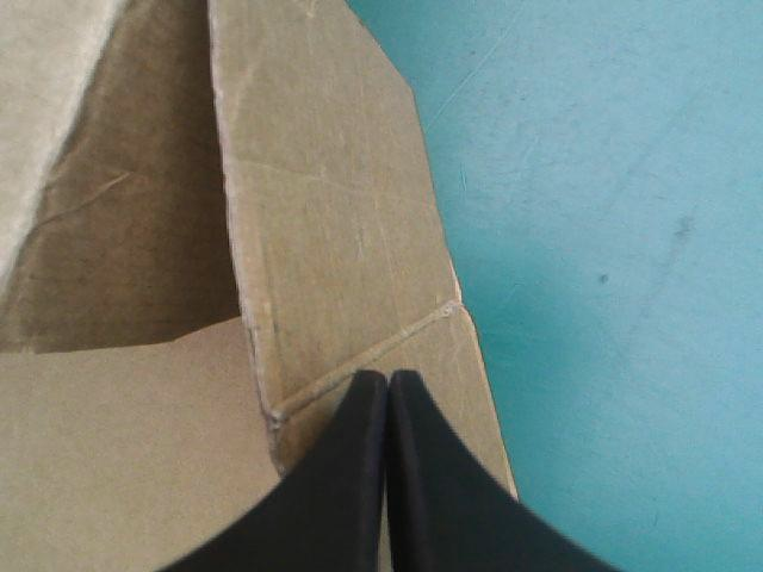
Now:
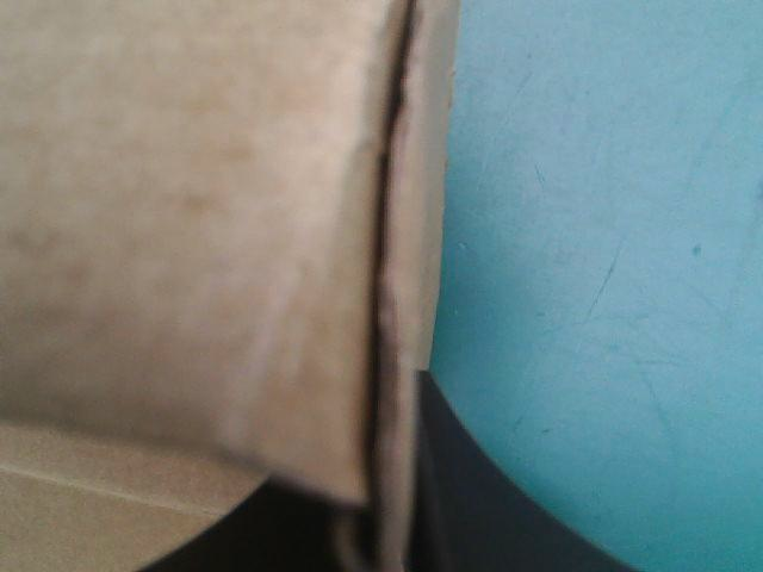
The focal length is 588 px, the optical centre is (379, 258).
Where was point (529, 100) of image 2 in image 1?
[464, 98]
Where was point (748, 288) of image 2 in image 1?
[651, 326]
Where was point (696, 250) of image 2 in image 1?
[603, 279]
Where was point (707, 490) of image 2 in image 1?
[574, 525]
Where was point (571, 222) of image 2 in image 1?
[485, 227]
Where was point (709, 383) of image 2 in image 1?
[595, 415]
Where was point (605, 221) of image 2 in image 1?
[518, 231]
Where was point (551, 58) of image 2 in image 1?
[492, 59]
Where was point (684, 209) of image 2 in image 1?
[599, 233]
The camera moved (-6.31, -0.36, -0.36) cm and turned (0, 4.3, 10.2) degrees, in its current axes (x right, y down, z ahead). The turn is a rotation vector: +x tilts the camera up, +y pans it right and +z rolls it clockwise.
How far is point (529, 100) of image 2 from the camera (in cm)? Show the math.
Match in image 1: (464, 98)
Lens distortion: small
Without the rotation = (464, 98) rotated by (0, -4.3, -10.2) degrees = (390, 90)
Parallax in x = 390 - 529 = -139 px
Pixels from centre = 390 - 379 = 11 px
Depth = (focal length * move right - pixels from centre * move ahead) / parallax = (588 * (-6.31) - 11 * (-0.36)) / (-139) = (-3710.28 - (-3.96)) / (-139) = -3706.32 / (-139) = 26.7 cm
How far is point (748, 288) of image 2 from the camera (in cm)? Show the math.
Match in image 1: (651, 326)
Lens distortion: small
Without the rotation = (651, 326) rotated by (0, -4.3, -10.2) degrees = (607, 280)
Parallax in x = 607 - 748 = -141 px
Pixels from centre = 607 - 379 = 228 px
Depth = (focal length * move right - pixels from centre * move ahead) / parallax = (588 * (-6.31) - 228 * (-0.36)) / (-141) = (-3710.28 - (-82.08)) / (-141) = -3628.2 / (-141) = 25.7 cm
